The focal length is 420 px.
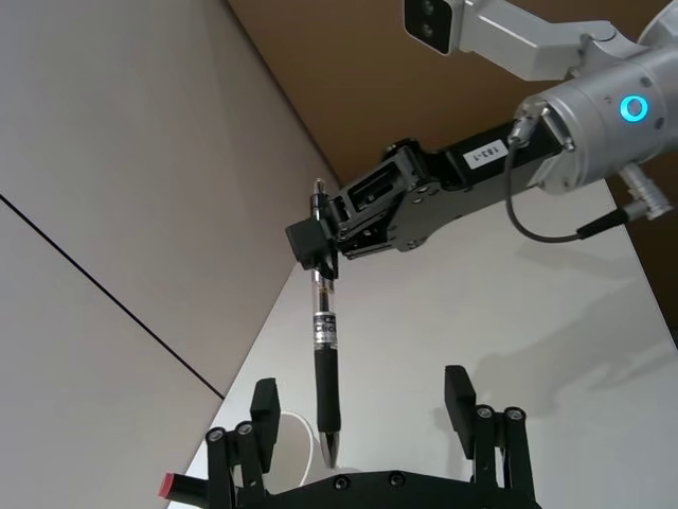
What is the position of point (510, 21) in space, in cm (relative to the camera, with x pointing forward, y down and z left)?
(24.7, -13.5, -10.1)

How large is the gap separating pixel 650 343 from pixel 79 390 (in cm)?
53.0

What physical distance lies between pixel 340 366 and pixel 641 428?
0.291 m

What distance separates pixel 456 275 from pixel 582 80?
34.2 centimetres

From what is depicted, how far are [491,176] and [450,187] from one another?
0.020 metres

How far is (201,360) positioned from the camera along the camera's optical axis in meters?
0.549

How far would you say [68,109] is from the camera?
1.586 ft

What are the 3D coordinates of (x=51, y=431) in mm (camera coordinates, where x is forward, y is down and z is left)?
(392, 173, 275)

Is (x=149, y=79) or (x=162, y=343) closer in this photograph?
(x=162, y=343)

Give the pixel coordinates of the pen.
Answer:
(325,360)

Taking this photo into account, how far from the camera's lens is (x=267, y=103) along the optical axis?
2.664 ft

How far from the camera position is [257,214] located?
0.713 m

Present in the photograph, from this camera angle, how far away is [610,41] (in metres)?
0.231

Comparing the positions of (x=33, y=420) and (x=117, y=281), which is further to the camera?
(x=117, y=281)

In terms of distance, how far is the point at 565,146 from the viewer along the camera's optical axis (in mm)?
200

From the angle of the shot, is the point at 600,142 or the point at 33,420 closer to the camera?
the point at 600,142

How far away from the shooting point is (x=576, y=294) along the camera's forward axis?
41.3 centimetres

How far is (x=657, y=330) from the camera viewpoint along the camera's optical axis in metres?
0.344
